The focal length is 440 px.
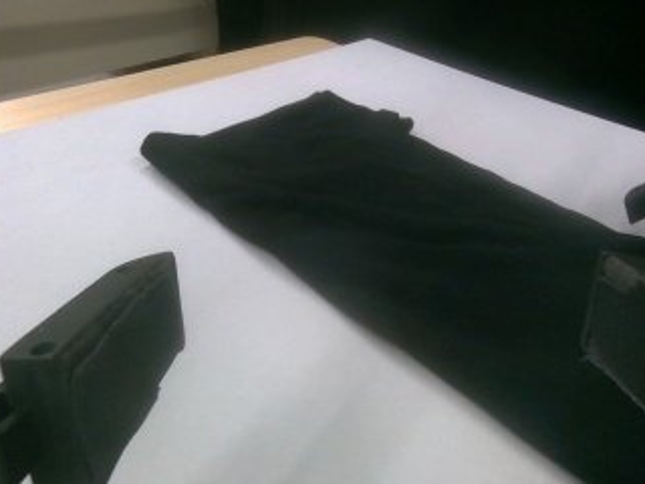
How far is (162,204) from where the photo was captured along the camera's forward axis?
0.904ft

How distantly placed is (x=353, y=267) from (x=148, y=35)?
1535 mm

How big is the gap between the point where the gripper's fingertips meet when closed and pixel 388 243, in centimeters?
14.2

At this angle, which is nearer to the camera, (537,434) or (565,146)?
(537,434)

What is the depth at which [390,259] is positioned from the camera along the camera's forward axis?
24.4 centimetres

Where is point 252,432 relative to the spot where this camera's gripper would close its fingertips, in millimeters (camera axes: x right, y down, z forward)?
(-41, 68, 60)

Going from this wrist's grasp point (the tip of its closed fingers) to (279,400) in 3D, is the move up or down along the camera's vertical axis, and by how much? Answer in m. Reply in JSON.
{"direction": "down", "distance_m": 0.059}

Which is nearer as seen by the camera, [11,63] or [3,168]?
[3,168]

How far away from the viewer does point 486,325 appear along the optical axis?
216 mm

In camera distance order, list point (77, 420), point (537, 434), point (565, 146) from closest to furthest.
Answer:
point (77, 420)
point (537, 434)
point (565, 146)

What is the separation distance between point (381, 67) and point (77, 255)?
1.298ft

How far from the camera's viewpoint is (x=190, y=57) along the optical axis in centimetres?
161.7

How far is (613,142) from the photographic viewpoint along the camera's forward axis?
406mm

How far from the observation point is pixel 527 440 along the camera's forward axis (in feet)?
0.58

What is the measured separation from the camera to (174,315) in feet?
0.31

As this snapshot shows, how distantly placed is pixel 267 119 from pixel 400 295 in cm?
19.3

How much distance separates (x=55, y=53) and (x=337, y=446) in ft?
4.97

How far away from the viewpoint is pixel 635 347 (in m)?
0.08

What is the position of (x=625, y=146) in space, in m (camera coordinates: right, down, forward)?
(0.288, -0.091, 0.403)

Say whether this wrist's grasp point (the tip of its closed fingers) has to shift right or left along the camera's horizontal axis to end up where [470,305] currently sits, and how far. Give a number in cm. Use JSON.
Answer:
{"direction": "right", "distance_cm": 6.4}

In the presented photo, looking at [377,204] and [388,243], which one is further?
[377,204]

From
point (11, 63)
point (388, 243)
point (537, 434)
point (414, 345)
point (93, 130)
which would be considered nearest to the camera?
point (537, 434)

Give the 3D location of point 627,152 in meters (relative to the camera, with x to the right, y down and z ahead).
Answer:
(0.283, -0.083, 0.394)

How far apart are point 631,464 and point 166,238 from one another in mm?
246

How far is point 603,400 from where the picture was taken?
189mm

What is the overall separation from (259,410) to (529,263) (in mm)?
174

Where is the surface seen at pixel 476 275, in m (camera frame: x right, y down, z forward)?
(0.086, 0.019, 0.242)
